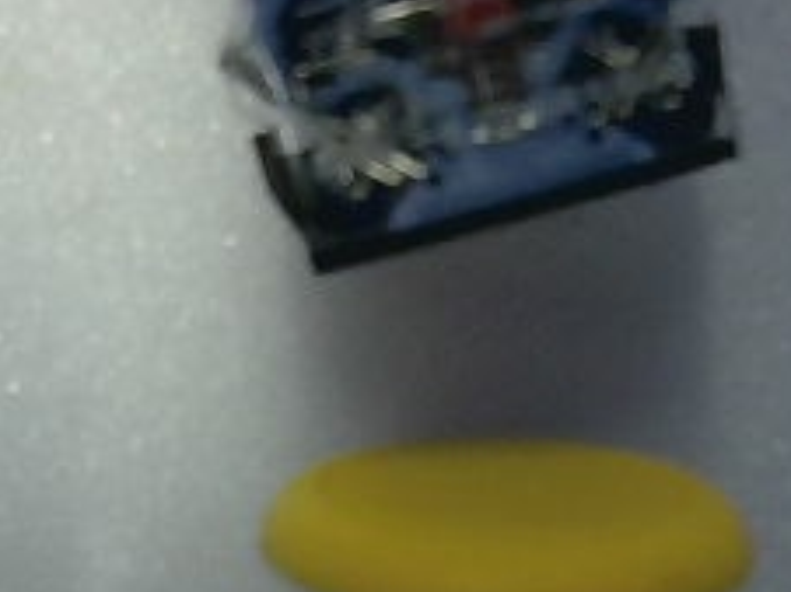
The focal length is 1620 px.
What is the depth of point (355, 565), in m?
0.130
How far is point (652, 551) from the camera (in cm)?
12.9
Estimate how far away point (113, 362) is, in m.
0.148
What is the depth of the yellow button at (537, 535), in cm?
14.1
